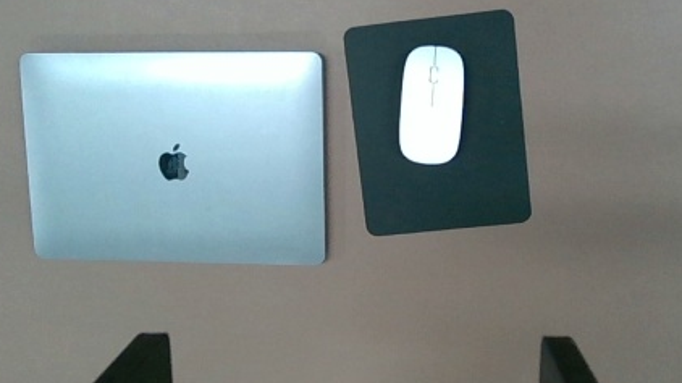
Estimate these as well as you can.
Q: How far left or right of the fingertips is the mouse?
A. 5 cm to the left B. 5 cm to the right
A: B
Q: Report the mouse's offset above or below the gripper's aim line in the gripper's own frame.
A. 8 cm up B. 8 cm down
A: A
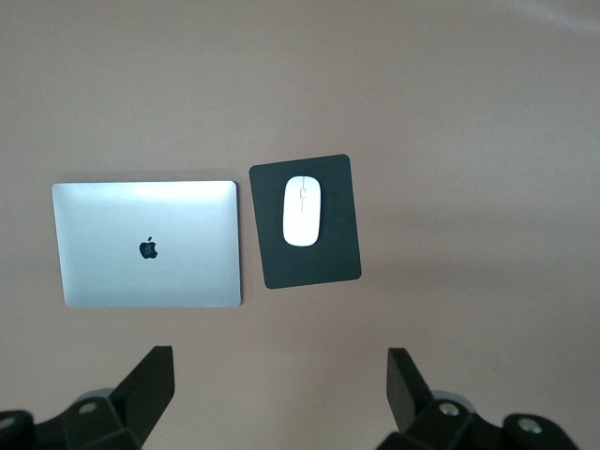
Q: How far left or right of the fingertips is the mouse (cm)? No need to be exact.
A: 1 cm to the right
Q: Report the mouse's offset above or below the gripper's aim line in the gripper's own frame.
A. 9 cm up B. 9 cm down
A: A
